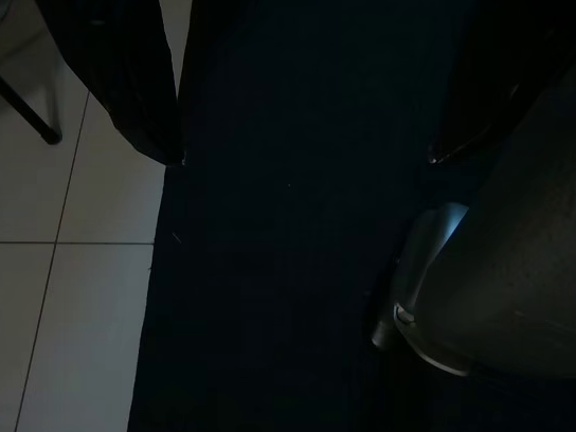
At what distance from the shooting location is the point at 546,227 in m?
0.10

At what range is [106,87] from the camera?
0.08m

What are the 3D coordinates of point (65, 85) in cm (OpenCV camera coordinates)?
(-45.3, -26.6, 82.7)

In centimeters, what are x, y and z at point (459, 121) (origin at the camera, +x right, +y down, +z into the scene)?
(4.1, -2.3, 10.2)

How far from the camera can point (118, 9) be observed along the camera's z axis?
7.0 cm

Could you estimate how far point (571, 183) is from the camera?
0.09 metres

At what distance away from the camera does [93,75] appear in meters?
0.07

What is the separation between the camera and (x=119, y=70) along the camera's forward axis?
0.07m

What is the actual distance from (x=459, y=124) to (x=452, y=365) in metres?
0.26

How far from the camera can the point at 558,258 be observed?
104mm

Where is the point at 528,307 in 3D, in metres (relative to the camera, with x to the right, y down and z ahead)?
(0.071, 0.027, 0.125)

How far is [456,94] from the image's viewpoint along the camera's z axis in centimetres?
10.1

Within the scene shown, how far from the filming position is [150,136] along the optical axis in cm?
9.4
